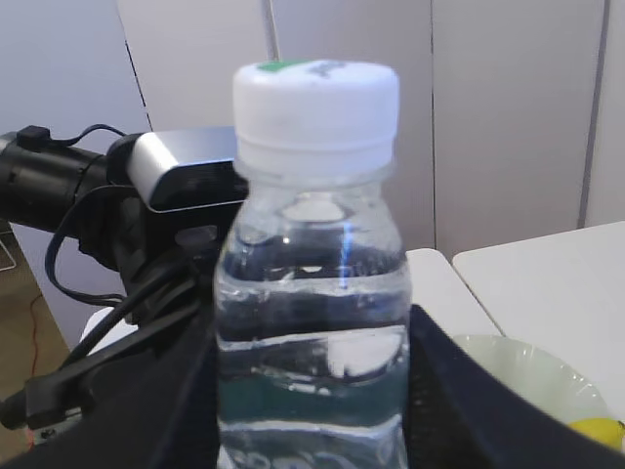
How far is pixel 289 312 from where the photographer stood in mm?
85

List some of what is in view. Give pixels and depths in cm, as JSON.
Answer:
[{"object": "white cap", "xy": [314, 98], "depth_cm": 8.1}]

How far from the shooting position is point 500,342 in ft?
1.911

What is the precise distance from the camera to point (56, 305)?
5.002 feet

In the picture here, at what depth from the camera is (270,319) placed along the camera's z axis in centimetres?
8.6

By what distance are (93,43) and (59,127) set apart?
0.248 m

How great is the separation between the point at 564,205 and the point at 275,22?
0.993 m

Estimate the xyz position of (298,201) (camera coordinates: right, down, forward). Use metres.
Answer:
(-0.003, -0.003, 0.088)

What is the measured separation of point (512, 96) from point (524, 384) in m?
0.945

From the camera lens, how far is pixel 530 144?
1.358 m

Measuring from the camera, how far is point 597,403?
1.610ft

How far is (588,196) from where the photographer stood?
4.693 ft

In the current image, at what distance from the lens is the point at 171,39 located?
118.1 cm

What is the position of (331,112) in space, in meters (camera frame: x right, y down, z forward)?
(0.003, -0.018, 0.082)

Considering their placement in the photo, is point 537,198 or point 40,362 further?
point 40,362

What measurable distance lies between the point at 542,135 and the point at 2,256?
11.156 ft

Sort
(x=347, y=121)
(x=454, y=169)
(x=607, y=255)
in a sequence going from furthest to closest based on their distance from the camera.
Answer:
(x=454, y=169), (x=607, y=255), (x=347, y=121)
